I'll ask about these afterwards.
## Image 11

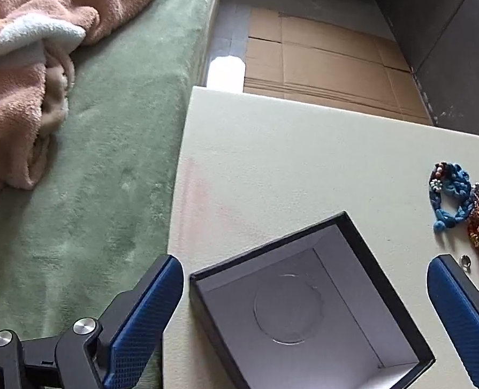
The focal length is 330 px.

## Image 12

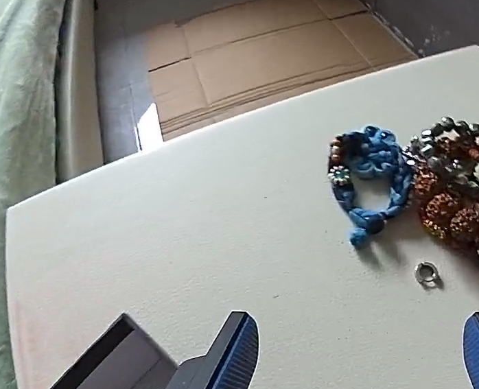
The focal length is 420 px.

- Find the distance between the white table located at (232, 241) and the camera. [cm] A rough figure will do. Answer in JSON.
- {"value_cm": 26}
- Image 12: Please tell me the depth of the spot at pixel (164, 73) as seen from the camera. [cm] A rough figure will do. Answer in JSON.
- {"value_cm": 112}
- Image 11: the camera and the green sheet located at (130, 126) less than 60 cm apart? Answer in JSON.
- {"value": true}
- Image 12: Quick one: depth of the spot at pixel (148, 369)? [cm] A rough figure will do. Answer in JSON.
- {"value_cm": 21}
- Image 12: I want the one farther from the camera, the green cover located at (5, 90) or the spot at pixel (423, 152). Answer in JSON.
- {"value": "green cover located at (5, 90)"}
